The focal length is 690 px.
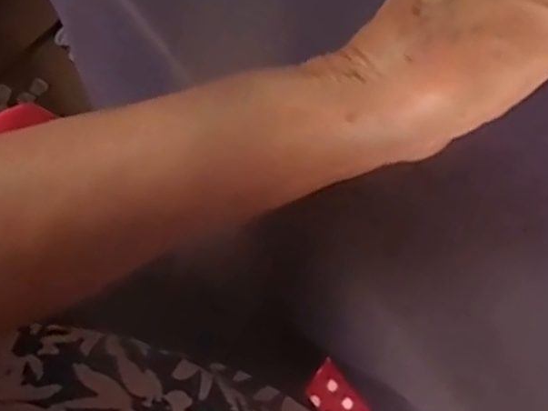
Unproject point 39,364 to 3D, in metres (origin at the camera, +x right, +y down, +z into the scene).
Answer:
(-0.102, 0.068, 0.315)

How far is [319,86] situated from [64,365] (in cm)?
18.8

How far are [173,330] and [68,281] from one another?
0.173 metres

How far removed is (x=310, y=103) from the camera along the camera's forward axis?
19.8 centimetres

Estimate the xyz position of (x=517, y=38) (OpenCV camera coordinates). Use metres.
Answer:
(0.069, -0.047, 0.188)

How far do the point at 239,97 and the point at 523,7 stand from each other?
0.087m

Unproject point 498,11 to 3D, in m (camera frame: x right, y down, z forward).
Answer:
(0.064, -0.055, 0.188)

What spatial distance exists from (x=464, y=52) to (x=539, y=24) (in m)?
0.023

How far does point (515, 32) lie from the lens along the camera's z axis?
188mm

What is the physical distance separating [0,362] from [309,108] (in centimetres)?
20.0

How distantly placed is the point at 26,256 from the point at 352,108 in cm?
11.4

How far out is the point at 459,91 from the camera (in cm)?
19.2

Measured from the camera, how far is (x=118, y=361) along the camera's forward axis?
317mm

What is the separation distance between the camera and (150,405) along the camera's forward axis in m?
0.305

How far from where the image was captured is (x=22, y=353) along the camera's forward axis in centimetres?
31.6

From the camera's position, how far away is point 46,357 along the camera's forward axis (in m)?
0.316

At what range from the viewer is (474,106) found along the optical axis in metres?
0.195

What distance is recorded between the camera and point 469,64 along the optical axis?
18.9cm
